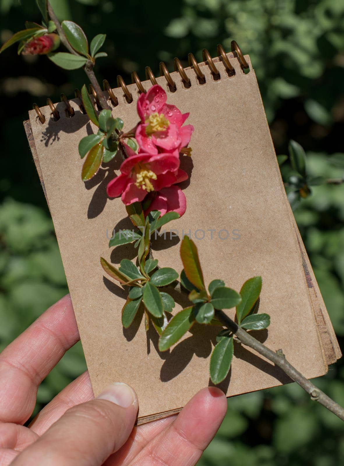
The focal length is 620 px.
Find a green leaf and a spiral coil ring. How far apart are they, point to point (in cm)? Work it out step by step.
Green leaf: at (192, 262), depth ≈ 24.1 cm
Spiral coil ring: at (153, 79), depth ≈ 27.5 cm
Offset across the image ≈ 8.1 cm
Depth offset = 27.5 - 24.1 = 3.4 cm
Distance = sqrt(offset across the image^2 + depth offset^2) = sqrt(8.1^2 + 3.4^2) = 8.8 cm
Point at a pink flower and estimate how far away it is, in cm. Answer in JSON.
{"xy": [144, 175], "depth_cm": 25.2}
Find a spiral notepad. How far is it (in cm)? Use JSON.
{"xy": [212, 220], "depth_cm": 27.5}
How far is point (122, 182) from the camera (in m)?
0.256
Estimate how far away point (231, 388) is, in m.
0.270
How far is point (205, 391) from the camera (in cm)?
26.6
